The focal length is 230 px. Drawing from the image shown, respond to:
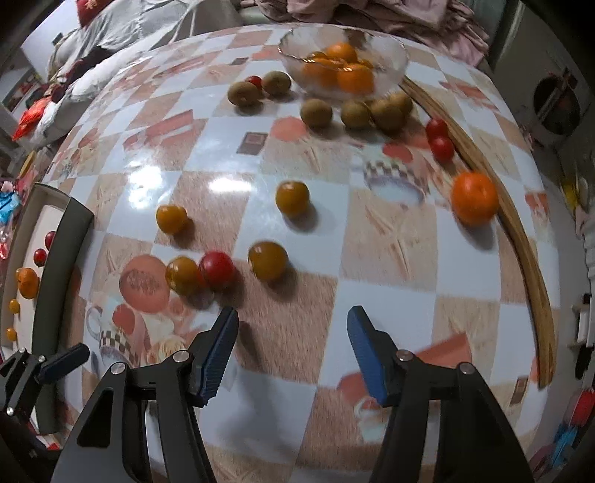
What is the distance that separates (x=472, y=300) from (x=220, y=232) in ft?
0.587

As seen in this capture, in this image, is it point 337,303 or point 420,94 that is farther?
point 420,94

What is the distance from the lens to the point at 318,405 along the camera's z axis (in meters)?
0.110

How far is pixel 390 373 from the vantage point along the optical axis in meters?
0.062

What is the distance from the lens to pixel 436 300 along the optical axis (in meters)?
0.122

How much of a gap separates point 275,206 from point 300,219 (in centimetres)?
1.9

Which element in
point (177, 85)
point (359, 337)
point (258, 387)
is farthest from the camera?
point (177, 85)

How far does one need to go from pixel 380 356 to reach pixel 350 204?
3.98 inches

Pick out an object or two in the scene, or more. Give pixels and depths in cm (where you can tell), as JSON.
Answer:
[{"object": "glass bowl", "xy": [391, 63]}, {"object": "red tomato", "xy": [216, 268], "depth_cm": 11.9}, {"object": "lone tangerine", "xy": [474, 198], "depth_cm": 11.2}, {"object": "yellow tomato", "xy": [182, 275], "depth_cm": 11.8}]

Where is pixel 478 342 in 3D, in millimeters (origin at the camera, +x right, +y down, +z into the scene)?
(129, 61, 110)

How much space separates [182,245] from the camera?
5.68 inches

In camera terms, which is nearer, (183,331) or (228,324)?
(228,324)

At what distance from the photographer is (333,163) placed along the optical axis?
0.154 meters

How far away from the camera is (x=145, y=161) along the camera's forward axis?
173 millimetres

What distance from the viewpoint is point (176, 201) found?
15.5 centimetres

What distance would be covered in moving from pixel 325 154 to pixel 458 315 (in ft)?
0.482

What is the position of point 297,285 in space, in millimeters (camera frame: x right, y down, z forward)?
(3, 18, 132)

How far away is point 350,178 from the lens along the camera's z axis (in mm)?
150
